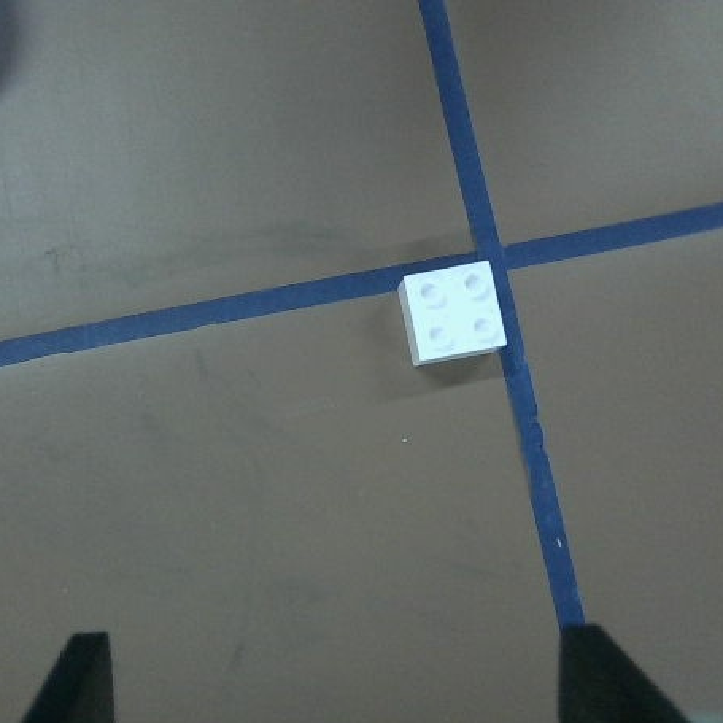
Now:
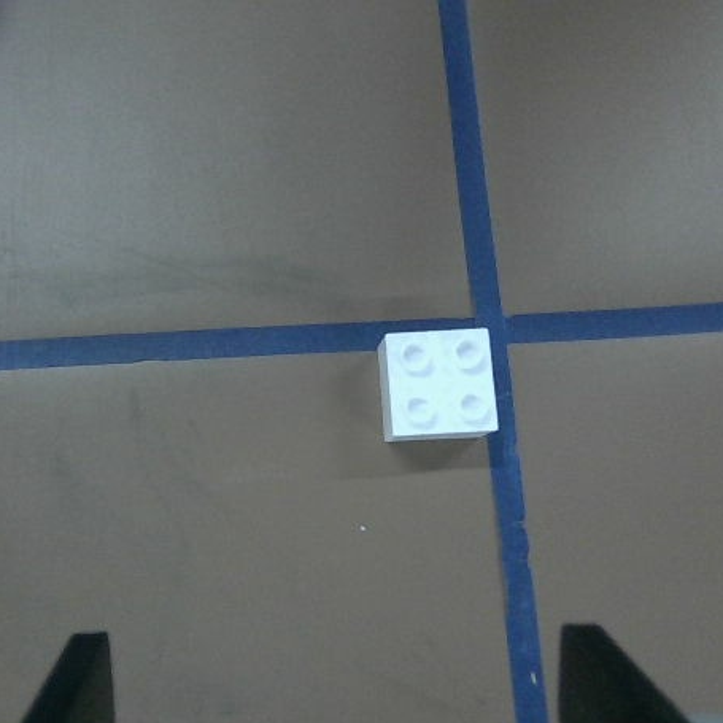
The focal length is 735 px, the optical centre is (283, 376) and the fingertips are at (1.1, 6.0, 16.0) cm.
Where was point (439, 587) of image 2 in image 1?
[473, 479]
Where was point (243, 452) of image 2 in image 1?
[297, 390]
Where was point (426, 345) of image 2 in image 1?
[439, 282]
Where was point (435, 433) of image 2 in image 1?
[455, 354]
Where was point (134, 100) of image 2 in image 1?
[159, 101]
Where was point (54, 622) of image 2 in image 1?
[165, 546]
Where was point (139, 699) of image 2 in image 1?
[242, 596]
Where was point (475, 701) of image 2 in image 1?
[514, 567]
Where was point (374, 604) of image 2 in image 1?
[421, 500]
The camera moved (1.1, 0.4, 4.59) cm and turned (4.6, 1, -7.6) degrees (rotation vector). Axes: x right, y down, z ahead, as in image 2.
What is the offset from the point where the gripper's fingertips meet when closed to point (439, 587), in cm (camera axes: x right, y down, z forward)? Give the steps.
Same point in image 1: (473, 479)
Lens distortion: small
With the camera's turn undone = (473, 479) rotated by (-4.6, -1, 7.6) degrees = (443, 563)
Shift in y = 563 - 587 = -24 px
Pixels from centre = 563 - 376 = 187 px
Depth = (focal length * move down - pixels from centre * move ahead) / shift = (735 * 0.4 - 187 * 4.59) / (-24) = (294 - 858.33) / (-24) = -564.33 / (-24) = 23.5 cm
Right of the camera = (x - centre x) * depth / focal length = (439 - 283) * 23.5 / 735 = 5.0 cm
Down from the camera = (y - centre y) * depth / focal length = (587 - 376) * 23.5 / 735 = 6.7 cm
Offset = (right, down, depth) - fingertips = (5.0, 6.7, 23.5) - (1.1, 6.0, 16.0) = (3.9, 0.7, 7.5) cm
Would closing now pinch that exact spot? no
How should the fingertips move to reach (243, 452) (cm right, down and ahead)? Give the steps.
Same point in image 1: (297, 390)
Lens distortion: small
With the camera's turn undone = (297, 390) rotated by (-4.6, -1, 7.6) degrees = (278, 450)
Shift in x = 278 - 243 = 35 px
Pixels from centre = 278 - 283 = -5 px
Depth = (focal length * move right - pixels from centre * move ahead) / shift = (735 * 1.1 - (-5) * 4.59) / 35 = (808.5 - (-22.95)) / 35 = 831.45 / 35 = 23.8 cm
Right of the camera = (x - centre x) * depth / focal length = (243 - 283) * 23.8 / 735 = -1.3 cm
Down from the camera = (y - centre y) * depth / focal length = (452 - 376) * 23.8 / 735 = 2.5 cm
Offset = (right, down, depth) - fingertips = (-1.3, 2.5, 23.8) - (1.1, 6.0, 16.0) = (-2.4, -3.5, 7.8) cm
Would closing now pinch that exact spot? no
